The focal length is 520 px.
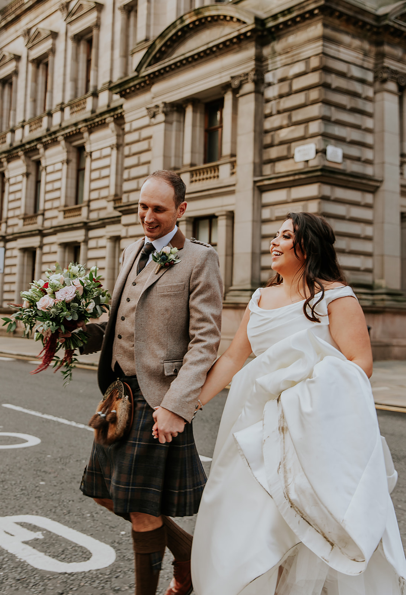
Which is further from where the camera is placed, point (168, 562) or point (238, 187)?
point (238, 187)

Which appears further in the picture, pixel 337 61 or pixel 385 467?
pixel 337 61

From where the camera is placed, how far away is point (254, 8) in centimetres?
1591

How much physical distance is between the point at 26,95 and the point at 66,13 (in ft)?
17.3

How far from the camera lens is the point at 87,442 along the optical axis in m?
5.78

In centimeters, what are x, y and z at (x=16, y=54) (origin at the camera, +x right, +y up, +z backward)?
(-1058, 1377, -2930)

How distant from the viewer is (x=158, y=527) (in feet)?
7.80

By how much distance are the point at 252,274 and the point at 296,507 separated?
13.3 meters

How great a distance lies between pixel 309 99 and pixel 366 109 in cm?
202

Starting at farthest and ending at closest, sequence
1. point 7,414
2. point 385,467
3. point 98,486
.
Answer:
point 7,414 > point 98,486 > point 385,467

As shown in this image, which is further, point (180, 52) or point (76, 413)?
point (180, 52)

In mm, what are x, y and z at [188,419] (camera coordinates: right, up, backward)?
(-64, -539, -2285)

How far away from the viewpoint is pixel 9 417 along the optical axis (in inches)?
276

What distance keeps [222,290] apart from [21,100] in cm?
3044

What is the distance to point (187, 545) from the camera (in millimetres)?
2551

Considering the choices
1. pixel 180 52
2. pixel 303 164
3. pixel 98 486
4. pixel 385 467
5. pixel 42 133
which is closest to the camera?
pixel 385 467

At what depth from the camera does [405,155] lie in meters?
16.3

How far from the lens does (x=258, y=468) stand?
2172 millimetres

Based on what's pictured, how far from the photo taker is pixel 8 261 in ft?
95.3

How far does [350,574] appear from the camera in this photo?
1.89m

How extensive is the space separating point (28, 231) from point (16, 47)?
1109 centimetres

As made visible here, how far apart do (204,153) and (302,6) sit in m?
5.54

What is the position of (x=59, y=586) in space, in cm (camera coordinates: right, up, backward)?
(-76, -153, -274)
